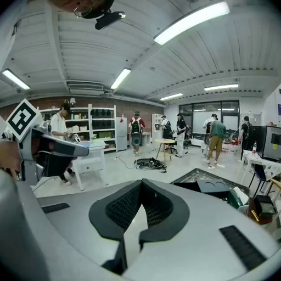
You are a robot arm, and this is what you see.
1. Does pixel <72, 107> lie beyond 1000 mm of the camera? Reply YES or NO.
YES
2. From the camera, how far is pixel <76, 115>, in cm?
About 263 cm from the camera.
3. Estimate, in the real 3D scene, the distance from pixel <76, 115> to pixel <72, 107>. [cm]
Just about 35 cm.
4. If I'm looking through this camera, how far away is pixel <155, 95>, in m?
Close to 3.77 m.
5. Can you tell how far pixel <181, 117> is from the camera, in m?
About 2.71 m from the camera.
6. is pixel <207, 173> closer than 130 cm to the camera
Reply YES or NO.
YES
